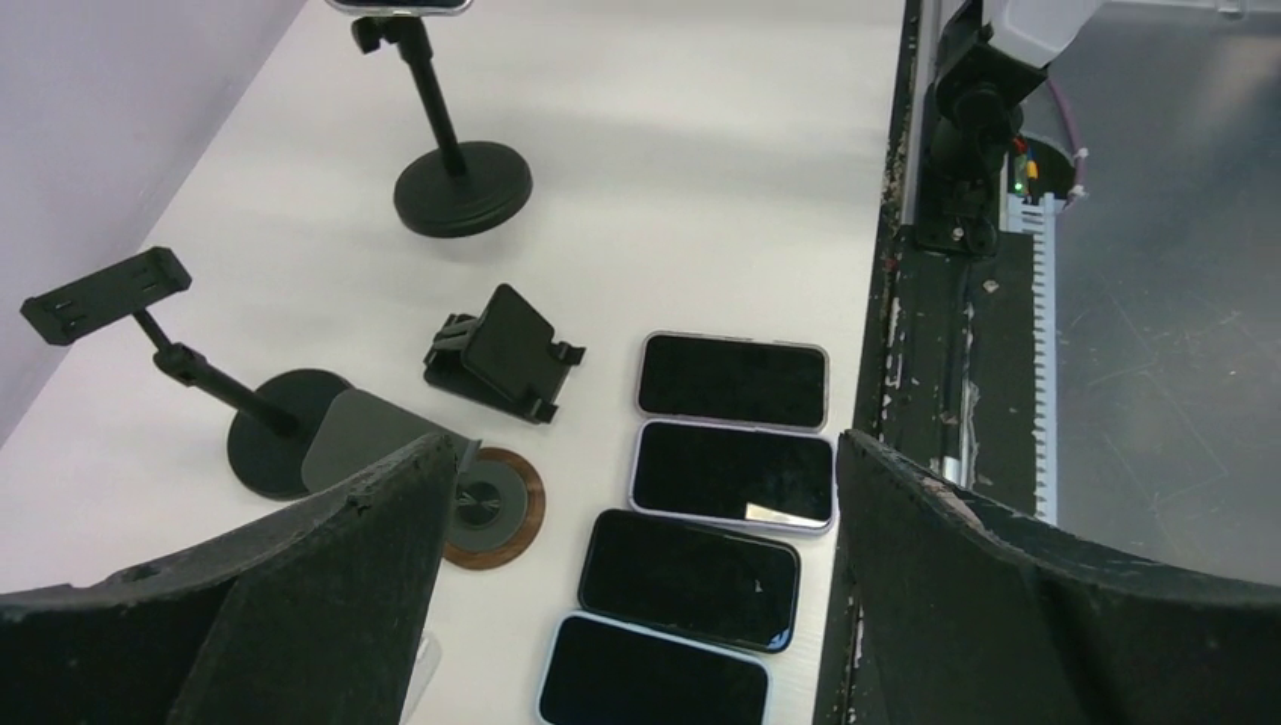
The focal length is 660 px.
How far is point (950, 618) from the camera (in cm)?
9.2
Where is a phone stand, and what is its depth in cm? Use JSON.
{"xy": [464, 188], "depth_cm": 62.6}
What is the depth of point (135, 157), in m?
0.640
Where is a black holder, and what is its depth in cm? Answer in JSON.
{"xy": [496, 361], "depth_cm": 47.0}
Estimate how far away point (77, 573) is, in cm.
50.5
